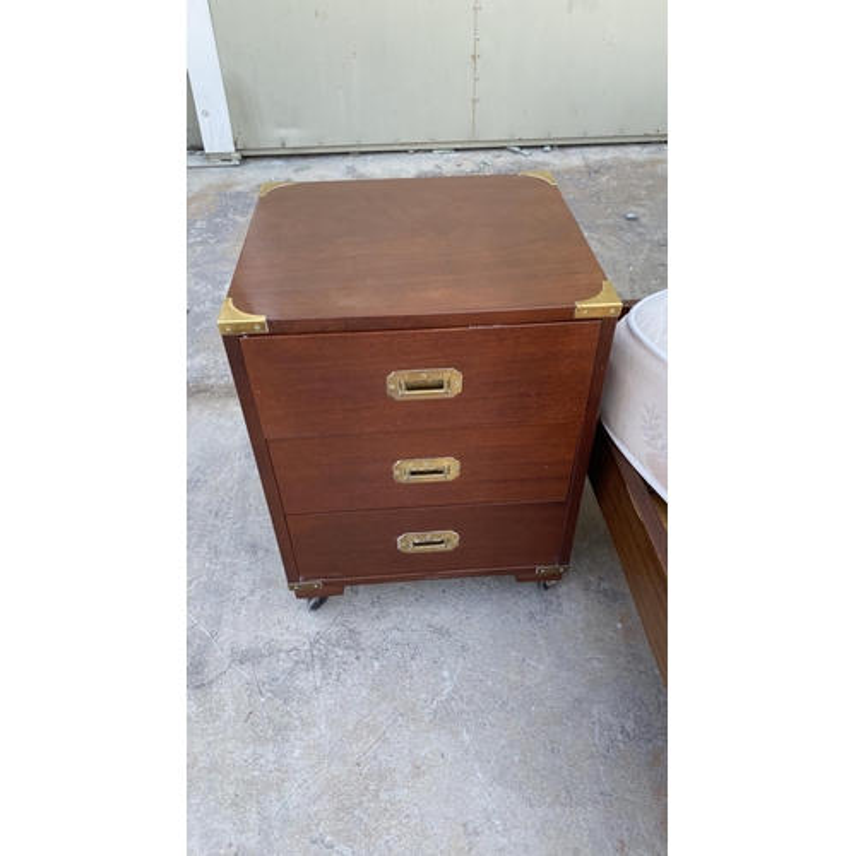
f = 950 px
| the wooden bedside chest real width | 0.5 metres. |
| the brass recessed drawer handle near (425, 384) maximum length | 0.1 metres. |
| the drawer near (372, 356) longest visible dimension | 0.5 metres. |
